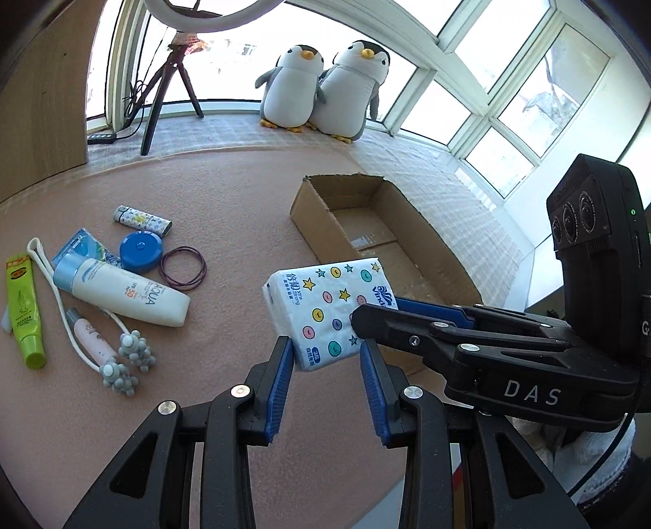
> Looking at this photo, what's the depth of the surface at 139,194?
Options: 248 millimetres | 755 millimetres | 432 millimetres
248 millimetres
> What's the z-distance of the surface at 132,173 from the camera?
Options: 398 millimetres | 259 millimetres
259 millimetres
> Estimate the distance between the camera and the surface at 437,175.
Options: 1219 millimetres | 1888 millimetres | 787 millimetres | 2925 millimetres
787 millimetres
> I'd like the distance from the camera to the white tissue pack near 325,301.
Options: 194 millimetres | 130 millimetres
130 millimetres
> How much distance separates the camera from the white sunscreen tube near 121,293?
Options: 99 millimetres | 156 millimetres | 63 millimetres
156 millimetres
